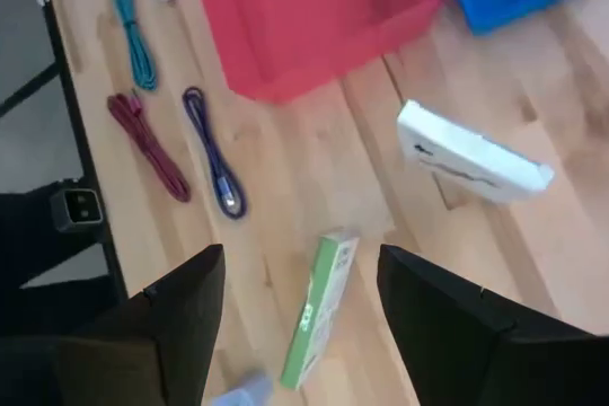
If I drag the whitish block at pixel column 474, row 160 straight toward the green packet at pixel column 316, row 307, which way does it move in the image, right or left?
Left
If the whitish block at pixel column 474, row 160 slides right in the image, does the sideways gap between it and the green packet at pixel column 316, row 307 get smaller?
No
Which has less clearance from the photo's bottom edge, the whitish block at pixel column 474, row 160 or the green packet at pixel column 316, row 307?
The green packet
